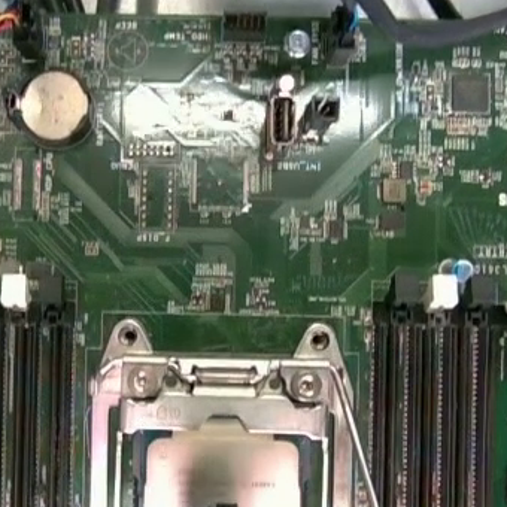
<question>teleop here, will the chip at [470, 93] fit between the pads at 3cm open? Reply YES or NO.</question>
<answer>YES</answer>
